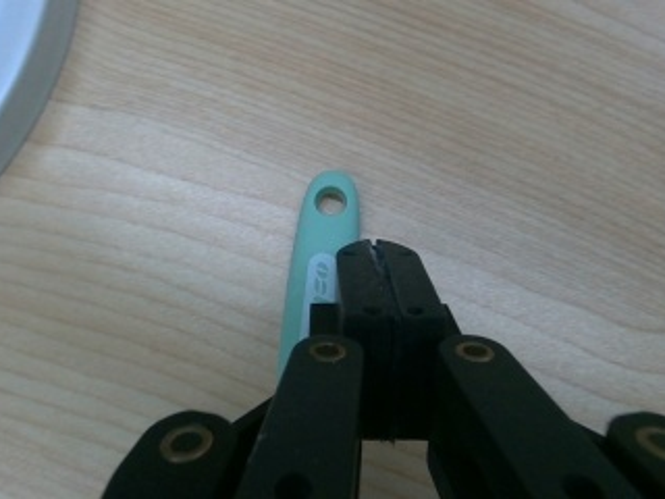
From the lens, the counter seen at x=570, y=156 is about 0.121 m away.
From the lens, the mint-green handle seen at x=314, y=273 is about 0.091 m away.
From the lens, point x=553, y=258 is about 0.116 m away.
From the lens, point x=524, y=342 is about 0.113 m away.
